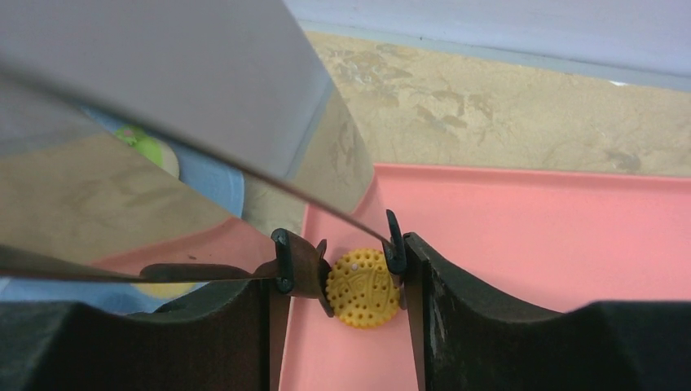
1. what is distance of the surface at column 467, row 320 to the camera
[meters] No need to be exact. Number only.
0.06
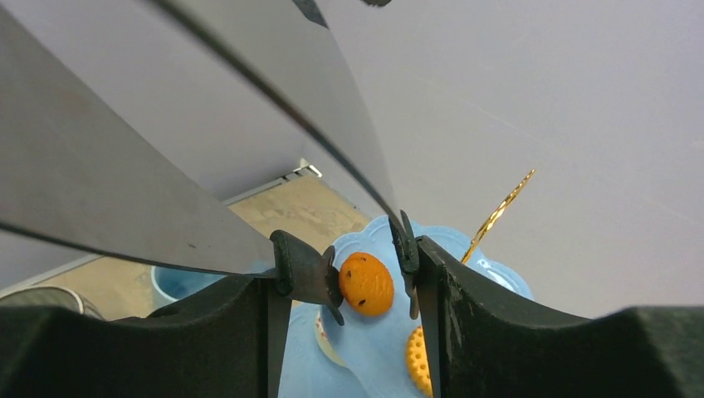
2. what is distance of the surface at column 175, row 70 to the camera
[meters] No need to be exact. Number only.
0.44
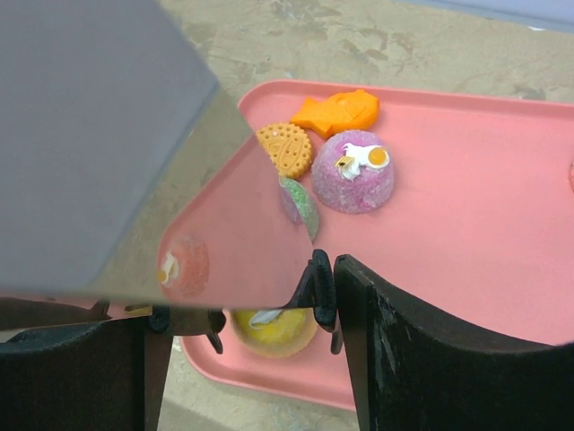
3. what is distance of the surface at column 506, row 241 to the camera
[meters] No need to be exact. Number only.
0.25
